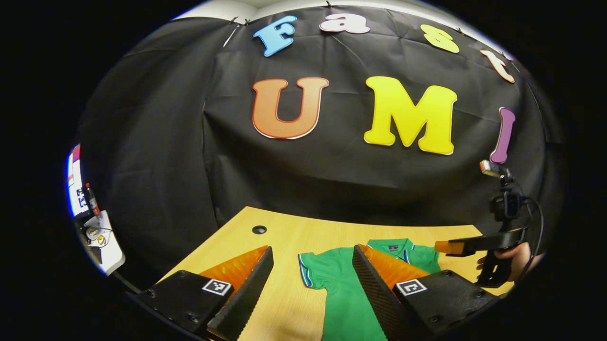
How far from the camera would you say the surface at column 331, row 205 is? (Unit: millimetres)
521 mm.

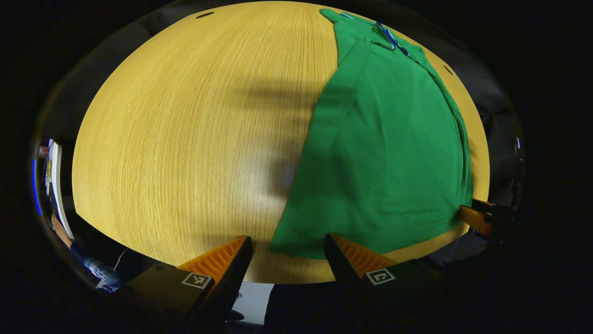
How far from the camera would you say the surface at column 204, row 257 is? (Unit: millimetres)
75 mm.

